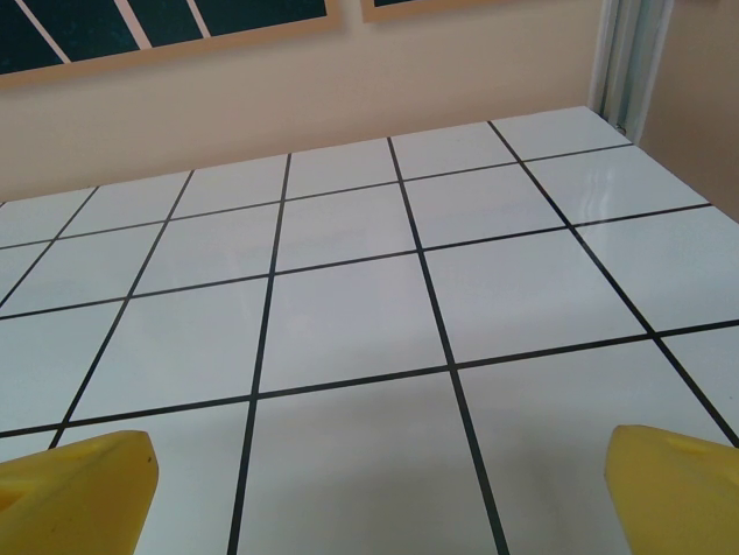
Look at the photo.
The point at x=433, y=517 and the point at x=157, y=187: which of them is farther from the lens? The point at x=157, y=187 is more distant.
Please report how much more distance separates the camera from the point at x=713, y=34 than from the point at x=473, y=493. Give it in inches. 6.8 in more distance.
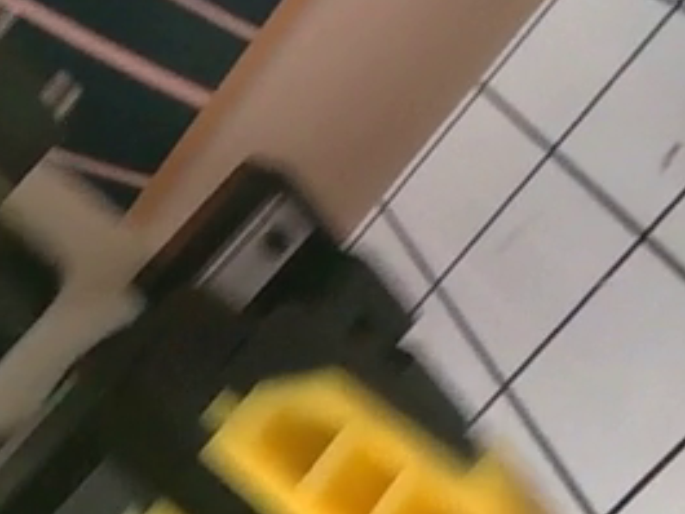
The point at x=257, y=277 and the point at x=513, y=269: which of them is farther from the lens? The point at x=513, y=269 is more distant.
Please report how much more distance separates the camera from the point at x=448, y=287 than from the point at x=332, y=471. Give it in inches. 17.8 in more distance.
